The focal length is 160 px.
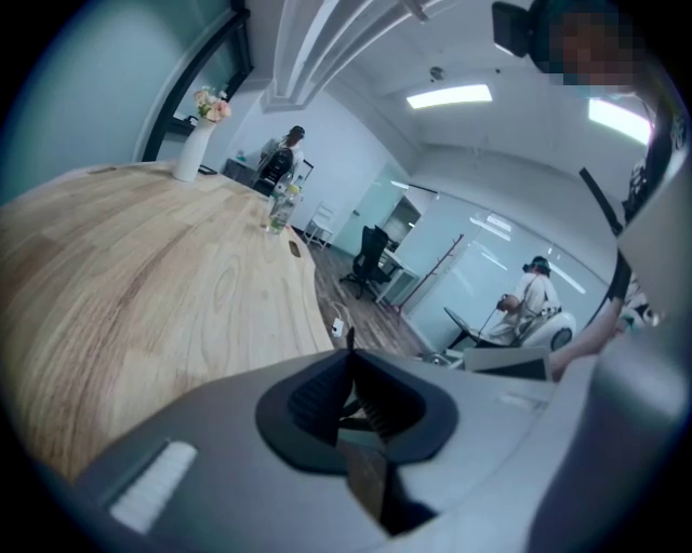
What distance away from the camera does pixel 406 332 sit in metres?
2.630

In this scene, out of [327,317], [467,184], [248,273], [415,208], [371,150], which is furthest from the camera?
[415,208]

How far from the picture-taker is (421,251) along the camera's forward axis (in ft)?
10.577

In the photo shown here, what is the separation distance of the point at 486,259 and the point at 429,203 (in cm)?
197.6

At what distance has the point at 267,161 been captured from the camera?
1.678 m

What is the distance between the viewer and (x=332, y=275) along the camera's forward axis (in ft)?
9.291

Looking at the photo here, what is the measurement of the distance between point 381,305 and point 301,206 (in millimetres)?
2595

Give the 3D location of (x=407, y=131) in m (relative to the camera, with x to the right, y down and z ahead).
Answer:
(1.356, -3.376, 3.023)

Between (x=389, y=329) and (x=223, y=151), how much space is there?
309.7 centimetres

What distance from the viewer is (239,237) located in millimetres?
364

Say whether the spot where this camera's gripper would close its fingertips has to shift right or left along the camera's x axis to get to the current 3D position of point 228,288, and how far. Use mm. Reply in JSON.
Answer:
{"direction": "left", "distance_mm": 196}

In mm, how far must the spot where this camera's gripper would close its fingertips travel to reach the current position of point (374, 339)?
1959

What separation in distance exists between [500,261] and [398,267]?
1.684 m

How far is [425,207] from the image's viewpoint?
3.612m

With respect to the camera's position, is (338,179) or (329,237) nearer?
(338,179)

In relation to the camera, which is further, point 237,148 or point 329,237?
point 329,237

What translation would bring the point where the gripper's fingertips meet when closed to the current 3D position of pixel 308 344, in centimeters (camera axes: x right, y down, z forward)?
(-7.0, 5.3, 12.6)

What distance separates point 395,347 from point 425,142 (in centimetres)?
466.4

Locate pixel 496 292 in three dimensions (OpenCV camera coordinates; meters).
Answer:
(2.244, 0.270, 2.007)

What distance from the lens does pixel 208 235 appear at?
28.4cm

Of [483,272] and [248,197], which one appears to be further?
[483,272]

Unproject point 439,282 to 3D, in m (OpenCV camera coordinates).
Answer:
(1.627, 0.144, 2.755)

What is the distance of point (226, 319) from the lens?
18.1 cm

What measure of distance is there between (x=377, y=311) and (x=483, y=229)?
234.1 cm

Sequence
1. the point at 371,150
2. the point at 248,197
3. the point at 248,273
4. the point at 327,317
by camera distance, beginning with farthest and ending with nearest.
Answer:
the point at 371,150 → the point at 327,317 → the point at 248,197 → the point at 248,273

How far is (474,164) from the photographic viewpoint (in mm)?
2546

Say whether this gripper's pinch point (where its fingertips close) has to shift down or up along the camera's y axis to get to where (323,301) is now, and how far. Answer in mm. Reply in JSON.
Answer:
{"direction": "down", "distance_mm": 282}
